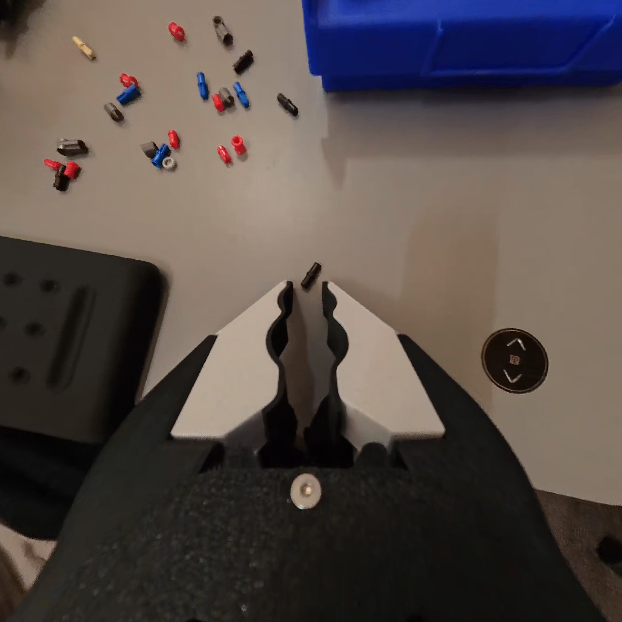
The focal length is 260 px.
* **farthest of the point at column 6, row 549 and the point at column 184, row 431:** the point at column 6, row 549
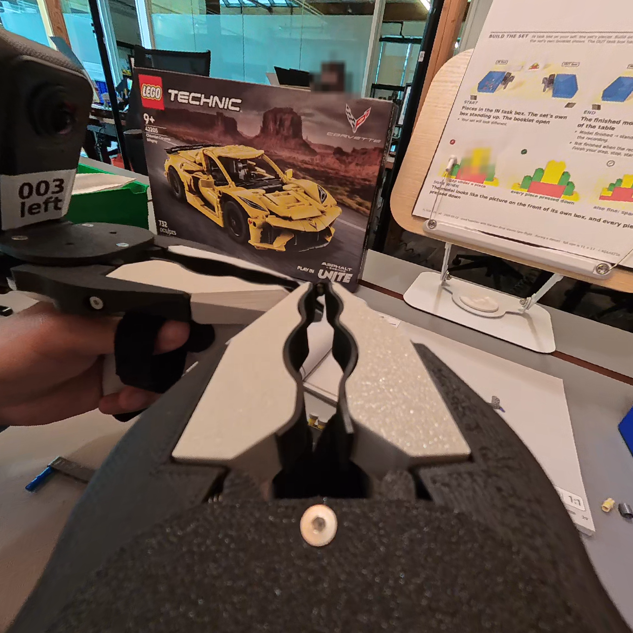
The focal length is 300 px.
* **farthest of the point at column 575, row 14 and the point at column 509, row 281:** the point at column 509, row 281
